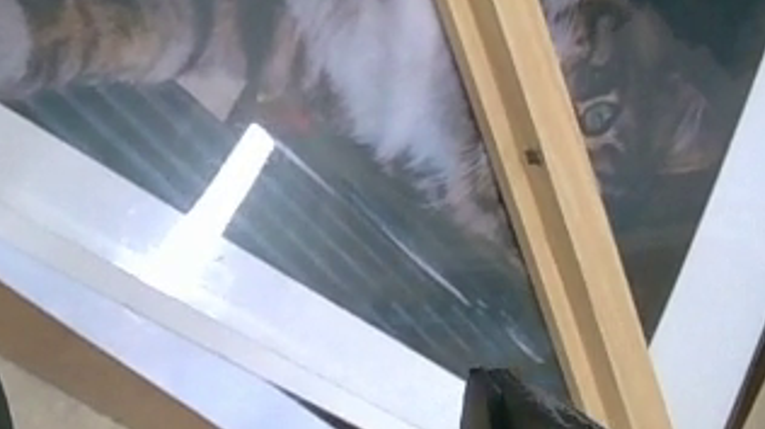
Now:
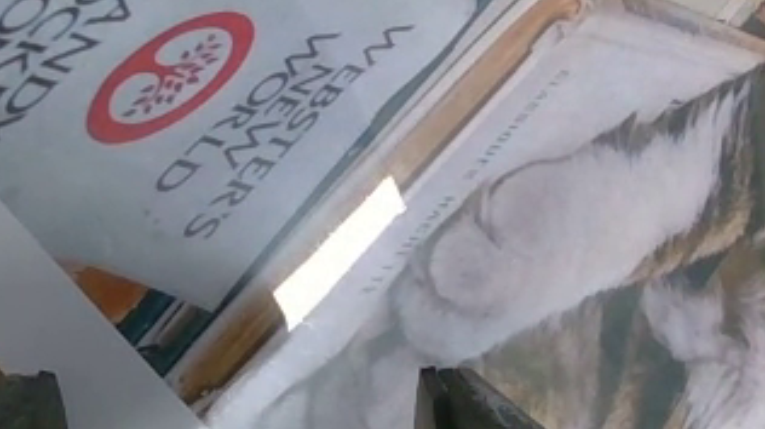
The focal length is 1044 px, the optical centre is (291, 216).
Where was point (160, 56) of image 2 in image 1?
out of view
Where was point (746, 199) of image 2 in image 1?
out of view
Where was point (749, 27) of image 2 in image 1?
out of view
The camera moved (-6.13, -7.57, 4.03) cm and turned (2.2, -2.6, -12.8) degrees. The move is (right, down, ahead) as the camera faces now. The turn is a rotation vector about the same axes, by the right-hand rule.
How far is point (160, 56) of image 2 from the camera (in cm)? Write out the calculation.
Match in image 1: out of view, so can't triangulate
Estimated depth ~ 15.4 cm
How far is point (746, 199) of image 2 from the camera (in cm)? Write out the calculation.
Match in image 1: out of view, so can't triangulate
Estimated depth ~ 21.7 cm
